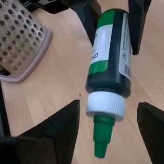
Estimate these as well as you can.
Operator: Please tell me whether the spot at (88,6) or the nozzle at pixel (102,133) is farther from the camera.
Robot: the spot at (88,6)
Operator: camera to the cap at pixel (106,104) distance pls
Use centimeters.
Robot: approx. 9 cm
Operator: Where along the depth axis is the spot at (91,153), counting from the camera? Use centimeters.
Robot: approx. 22 cm
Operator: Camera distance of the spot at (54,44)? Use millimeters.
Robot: approx. 337 mm
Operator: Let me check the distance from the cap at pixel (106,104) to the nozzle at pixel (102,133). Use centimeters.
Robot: approx. 2 cm
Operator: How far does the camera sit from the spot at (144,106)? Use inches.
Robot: approx. 3 in
